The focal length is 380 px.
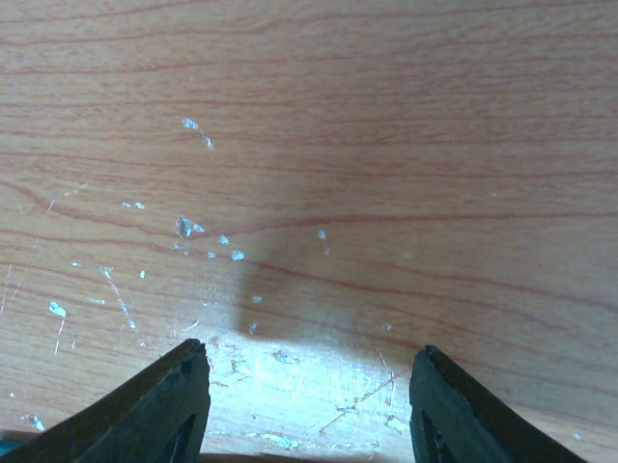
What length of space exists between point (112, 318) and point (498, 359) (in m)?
0.11

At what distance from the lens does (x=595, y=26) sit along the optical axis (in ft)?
0.24

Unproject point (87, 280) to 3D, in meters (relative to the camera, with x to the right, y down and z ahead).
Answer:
(-0.068, 0.015, 0.115)

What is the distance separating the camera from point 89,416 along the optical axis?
0.06 metres

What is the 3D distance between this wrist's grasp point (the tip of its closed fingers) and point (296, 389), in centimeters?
1.7

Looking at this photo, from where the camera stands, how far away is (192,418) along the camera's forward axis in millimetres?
84

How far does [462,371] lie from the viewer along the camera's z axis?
7.4 cm

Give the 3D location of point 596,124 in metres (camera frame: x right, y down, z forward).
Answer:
(0.060, -0.022, 0.078)

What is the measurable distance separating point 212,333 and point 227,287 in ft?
0.05

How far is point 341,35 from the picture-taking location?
8.5 centimetres

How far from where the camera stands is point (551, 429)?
0.09 meters

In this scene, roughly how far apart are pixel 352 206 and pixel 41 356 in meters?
0.12

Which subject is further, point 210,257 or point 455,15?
point 210,257

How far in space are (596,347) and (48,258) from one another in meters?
0.15

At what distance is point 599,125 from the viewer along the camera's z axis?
7.8 centimetres

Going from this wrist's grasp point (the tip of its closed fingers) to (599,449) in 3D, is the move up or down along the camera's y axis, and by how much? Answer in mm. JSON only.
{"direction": "down", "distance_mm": 20}

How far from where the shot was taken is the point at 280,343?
0.10 metres

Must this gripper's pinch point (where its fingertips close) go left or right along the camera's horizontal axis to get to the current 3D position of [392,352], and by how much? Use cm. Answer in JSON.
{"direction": "right", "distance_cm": 2.0}

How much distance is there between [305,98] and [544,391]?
0.09m

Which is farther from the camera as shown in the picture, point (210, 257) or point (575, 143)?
point (210, 257)

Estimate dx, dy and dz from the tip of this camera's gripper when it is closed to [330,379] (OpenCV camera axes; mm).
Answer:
(5, 8, 7)

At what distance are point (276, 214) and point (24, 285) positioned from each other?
0.295 ft

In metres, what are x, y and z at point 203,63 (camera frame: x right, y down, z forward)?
(-0.026, -0.042, 0.094)

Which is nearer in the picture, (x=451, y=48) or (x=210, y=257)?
(x=451, y=48)

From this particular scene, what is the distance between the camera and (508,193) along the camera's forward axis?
0.08 m
